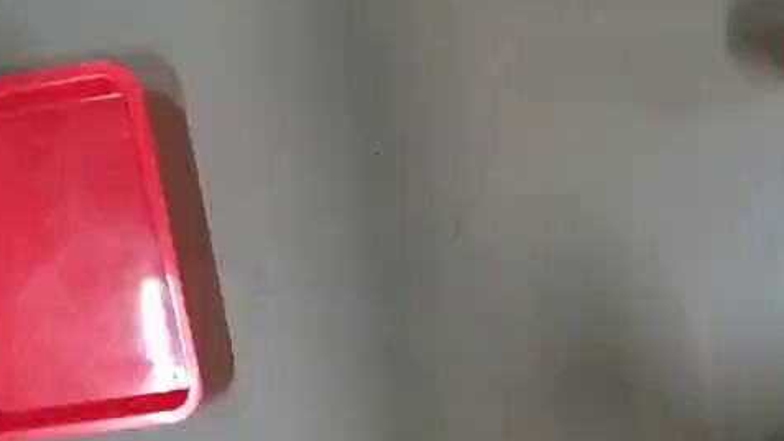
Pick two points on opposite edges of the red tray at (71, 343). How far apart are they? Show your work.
Actual span ≈ 33.2 cm
Edges: (29, 75), (79, 433)
Span in the image = √((79 − 29)² + (433 − 75)²) = 361 px
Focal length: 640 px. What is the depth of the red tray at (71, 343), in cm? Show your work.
Depth = focal length × actual span ÷ span in the image = 640 × 33.2 ÷ 361 = 58.9 cm
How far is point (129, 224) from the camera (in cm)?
59.8
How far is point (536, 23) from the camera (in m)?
0.558
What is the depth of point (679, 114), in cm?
56.2
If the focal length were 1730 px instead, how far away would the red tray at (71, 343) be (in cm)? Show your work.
Depth = focal length × actual span ÷ span in the image = 1730 × 33.2 ÷ 361 = 159.1 cm
